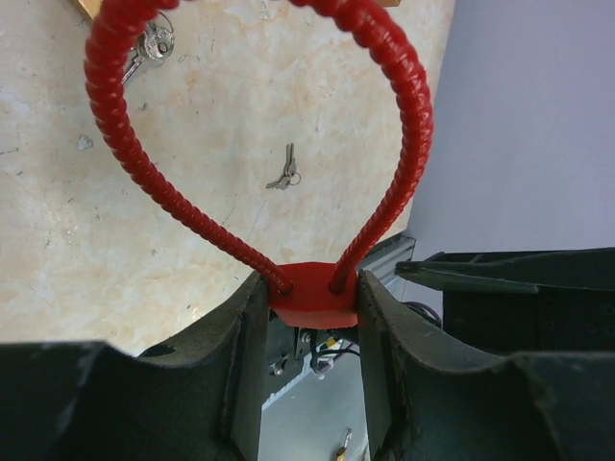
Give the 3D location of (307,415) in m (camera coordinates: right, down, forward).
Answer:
(-0.008, 0.288, 0.583)

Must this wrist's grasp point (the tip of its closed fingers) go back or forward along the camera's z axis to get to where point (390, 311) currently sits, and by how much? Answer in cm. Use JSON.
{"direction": "back", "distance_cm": 5.0}

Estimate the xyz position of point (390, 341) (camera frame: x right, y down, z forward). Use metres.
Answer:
(0.017, 0.024, 0.081)

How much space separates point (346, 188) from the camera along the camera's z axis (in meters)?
0.49

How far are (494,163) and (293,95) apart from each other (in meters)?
0.46

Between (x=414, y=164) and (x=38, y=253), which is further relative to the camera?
(x=38, y=253)

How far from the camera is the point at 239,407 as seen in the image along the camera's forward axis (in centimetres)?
8.4

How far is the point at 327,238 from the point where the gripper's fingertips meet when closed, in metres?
0.34

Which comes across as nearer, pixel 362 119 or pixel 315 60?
pixel 315 60

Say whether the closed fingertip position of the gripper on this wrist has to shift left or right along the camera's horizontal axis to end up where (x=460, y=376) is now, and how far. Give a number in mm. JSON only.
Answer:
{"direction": "right", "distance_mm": 16}

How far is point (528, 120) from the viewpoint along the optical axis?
619mm

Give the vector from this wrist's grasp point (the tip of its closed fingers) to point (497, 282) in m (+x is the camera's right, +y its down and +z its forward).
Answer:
(0.087, 0.005, 0.028)

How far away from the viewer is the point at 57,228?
8.41 inches

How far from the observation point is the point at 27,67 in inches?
7.15

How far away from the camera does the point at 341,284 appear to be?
130mm

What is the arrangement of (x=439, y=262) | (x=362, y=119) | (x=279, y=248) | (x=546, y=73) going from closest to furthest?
(x=439, y=262) → (x=279, y=248) → (x=362, y=119) → (x=546, y=73)

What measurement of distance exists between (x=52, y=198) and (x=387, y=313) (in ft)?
0.66

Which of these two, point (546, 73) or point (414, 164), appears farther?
point (546, 73)

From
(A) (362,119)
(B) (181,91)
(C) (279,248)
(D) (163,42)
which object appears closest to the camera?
(D) (163,42)

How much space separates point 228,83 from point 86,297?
0.592 feet

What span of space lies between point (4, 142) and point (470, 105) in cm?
67.1

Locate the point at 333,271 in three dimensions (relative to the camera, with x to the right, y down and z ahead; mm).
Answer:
(8, 14, 133)

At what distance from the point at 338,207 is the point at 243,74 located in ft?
0.76

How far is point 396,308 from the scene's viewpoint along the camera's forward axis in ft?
0.34

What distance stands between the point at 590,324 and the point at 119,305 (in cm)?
28.5

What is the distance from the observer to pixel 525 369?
1.35 inches

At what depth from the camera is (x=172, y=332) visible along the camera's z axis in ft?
1.02
